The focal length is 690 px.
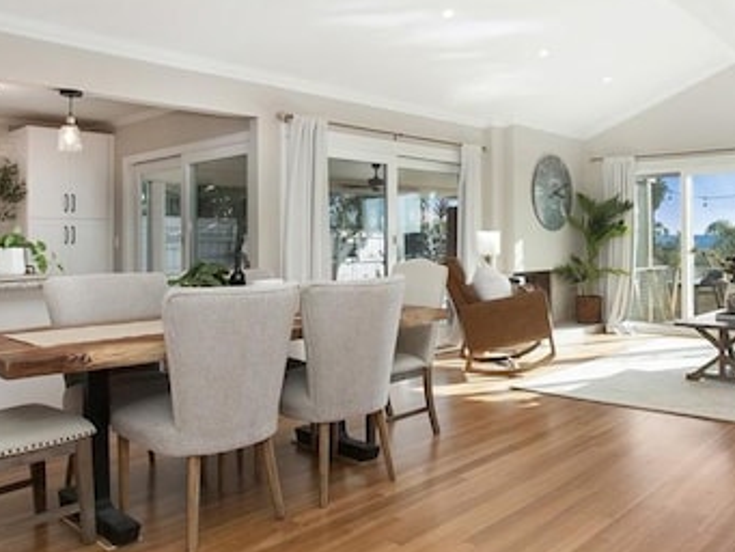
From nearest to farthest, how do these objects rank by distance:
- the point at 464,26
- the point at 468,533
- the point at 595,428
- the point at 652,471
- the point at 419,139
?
the point at 468,533
the point at 652,471
the point at 595,428
the point at 464,26
the point at 419,139

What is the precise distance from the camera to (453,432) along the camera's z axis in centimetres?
423

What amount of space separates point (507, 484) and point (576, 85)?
502 cm

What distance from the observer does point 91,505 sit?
296 cm

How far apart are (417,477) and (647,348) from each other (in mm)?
4340

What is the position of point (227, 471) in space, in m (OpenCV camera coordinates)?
(-0.69, 0.99, 3.79)

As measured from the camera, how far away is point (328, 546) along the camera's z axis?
2796 mm

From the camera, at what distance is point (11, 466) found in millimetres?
2713

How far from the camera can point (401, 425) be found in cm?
442

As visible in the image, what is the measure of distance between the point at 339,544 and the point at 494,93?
16.9 ft

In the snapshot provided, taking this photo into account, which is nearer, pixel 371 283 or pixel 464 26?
pixel 371 283

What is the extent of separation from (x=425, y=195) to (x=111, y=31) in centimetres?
347

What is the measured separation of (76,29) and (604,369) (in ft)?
15.5

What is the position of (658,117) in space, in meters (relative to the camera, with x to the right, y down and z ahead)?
(3.52, -1.91, 7.80)

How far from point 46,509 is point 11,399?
5.03ft

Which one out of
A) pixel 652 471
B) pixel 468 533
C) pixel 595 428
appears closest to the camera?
pixel 468 533

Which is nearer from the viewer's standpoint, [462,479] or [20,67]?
[462,479]

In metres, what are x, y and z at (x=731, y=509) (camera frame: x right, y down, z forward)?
(1.58, 1.02, 2.86)

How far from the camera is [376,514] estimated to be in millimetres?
3076

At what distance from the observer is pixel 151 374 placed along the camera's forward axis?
3778 millimetres

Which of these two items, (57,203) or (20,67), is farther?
(57,203)

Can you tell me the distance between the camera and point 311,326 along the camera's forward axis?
3093 millimetres

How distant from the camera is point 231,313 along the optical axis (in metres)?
2.75
